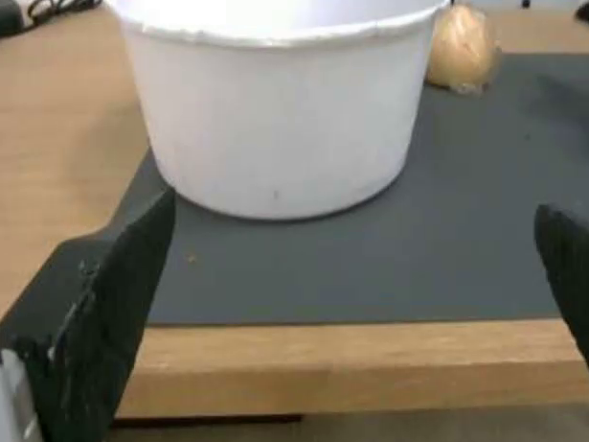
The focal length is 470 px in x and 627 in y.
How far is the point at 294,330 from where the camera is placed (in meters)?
0.220

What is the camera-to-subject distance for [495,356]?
0.205m

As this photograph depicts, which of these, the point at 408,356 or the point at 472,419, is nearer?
the point at 408,356

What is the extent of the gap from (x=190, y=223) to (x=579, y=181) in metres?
0.260

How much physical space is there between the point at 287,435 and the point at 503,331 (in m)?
1.021

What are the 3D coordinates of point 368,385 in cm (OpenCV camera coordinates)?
(3.3, 5.6, 21.0)

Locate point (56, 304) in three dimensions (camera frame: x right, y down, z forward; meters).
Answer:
(-0.043, 0.011, 0.086)

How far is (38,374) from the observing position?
77mm

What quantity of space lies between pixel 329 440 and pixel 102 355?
1.117m

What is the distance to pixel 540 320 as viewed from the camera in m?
0.217

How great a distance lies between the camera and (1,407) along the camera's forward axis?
0.228 feet

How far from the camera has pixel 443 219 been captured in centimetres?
28.0

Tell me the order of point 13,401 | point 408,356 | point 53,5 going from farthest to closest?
point 53,5 > point 408,356 > point 13,401

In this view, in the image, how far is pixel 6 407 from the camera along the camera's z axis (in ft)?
0.228

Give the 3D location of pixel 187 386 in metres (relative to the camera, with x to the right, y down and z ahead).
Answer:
(-0.048, 0.055, 0.211)

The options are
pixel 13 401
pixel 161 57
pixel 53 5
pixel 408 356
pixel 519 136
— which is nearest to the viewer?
pixel 13 401

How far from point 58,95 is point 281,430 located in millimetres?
886

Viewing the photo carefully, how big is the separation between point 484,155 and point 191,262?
0.223 m

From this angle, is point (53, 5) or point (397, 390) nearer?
point (397, 390)

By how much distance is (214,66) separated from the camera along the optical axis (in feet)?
0.761

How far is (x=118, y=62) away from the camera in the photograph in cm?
54.3

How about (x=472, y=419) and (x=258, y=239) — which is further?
(x=472, y=419)
